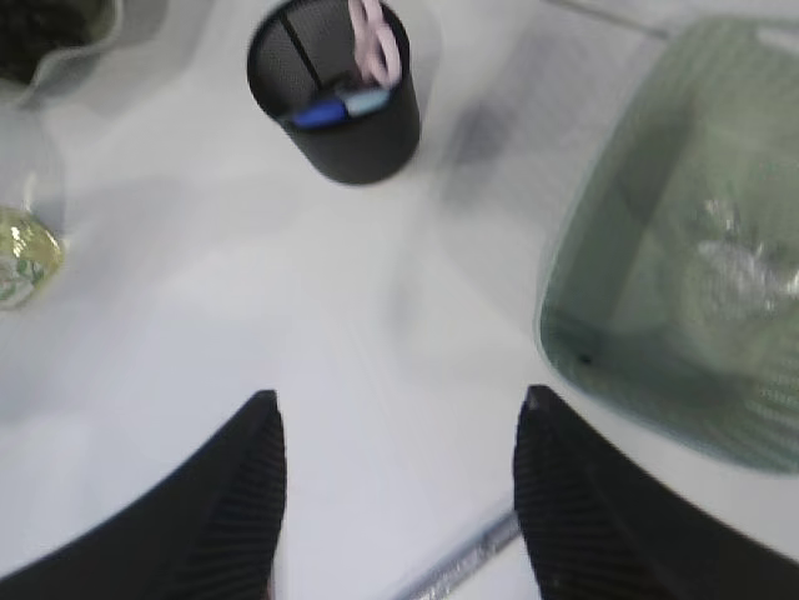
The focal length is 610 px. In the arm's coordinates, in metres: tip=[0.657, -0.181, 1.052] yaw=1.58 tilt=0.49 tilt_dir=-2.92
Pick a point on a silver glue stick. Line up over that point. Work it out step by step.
Silver glue stick: pixel (462, 563)
Spot straight below the gripper: (435, 336)
Gap right in the image ≈ 0.015 m
Gap up in the image ≈ -0.128 m
Image right, in the arm's axes = (cos(yaw), sin(yaw)) = (cos(1.58), sin(1.58)) = (-0.009, 1.000)
Image up, in the arm's axes = (-sin(yaw), cos(yaw)) = (-1.000, -0.009)
Move = gap right · image right + gap up · image up = 0.015 · (-0.009, 1.000) + (-0.128) · (-1.000, -0.009) = (0.128, 0.016) m
Target = tip + move = (0.657, -0.181) + (0.128, 0.016) = (0.785, -0.165) m
Length of the move = √(0.128² + 0.016²) = 0.129 m
Already lined up (within 0.02 m)? 0.129 ≥ 0.02, so no
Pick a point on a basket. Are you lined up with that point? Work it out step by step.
Basket: pixel (749, 388)
Spot straight below the gripper: (435, 336)
Gap right in the image ≈ 0.178 m
Gap up in the image ≈ -0.030 m
Image right, in the arm's axes = (cos(yaw), sin(yaw)) = (cos(1.58), sin(1.58)) = (-0.009, 1.000)
Image up, in the arm's axes = (-sin(yaw), cos(yaw)) = (-1.000, -0.009)
Move = gap right · image right + gap up · image up = 0.178 · (-0.009, 1.000) + (-0.030) · (-1.000, -0.009) = (0.028, 0.178) m
Target = tip + move = (0.657, -0.181) + (0.028, 0.178) = (0.685, -0.003) m
Length of the move = √(0.028² + 0.178²) = 0.180 m
Lined up (within 0.02 m)? 0.180 ≥ 0.02, so no
